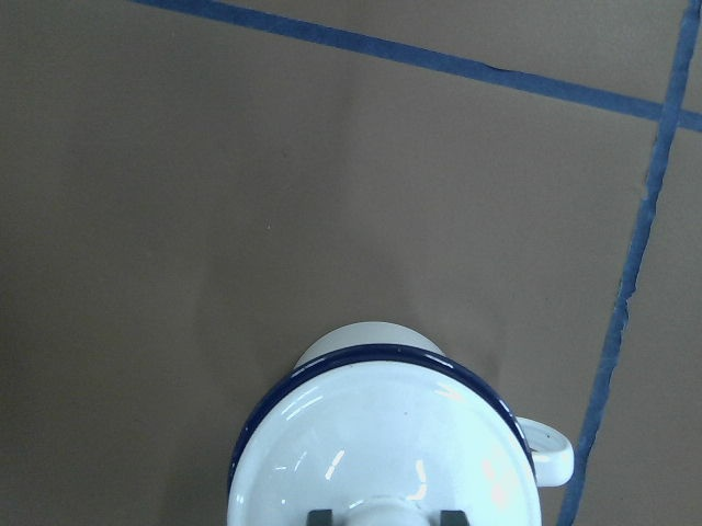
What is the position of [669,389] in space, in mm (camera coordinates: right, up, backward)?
(175, -68, -279)

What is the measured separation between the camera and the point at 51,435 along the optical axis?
28.3cm

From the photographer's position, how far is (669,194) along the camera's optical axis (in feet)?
0.896

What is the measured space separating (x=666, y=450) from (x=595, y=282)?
4.04 inches

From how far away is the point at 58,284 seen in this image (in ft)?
0.916

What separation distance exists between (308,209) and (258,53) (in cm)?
8.8

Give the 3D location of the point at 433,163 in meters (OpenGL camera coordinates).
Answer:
(0.045, 0.055, -0.274)

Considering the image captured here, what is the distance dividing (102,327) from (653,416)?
1.007ft

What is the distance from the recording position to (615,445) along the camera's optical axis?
0.280m

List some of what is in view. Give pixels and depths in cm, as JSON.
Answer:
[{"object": "white domed lid", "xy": [385, 438], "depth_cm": 15.8}]

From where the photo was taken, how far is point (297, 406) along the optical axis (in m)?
0.168

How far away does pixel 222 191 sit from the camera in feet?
0.905

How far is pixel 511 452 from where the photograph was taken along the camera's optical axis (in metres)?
0.168

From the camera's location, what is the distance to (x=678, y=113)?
0.891 ft

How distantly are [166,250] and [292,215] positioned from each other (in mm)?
71
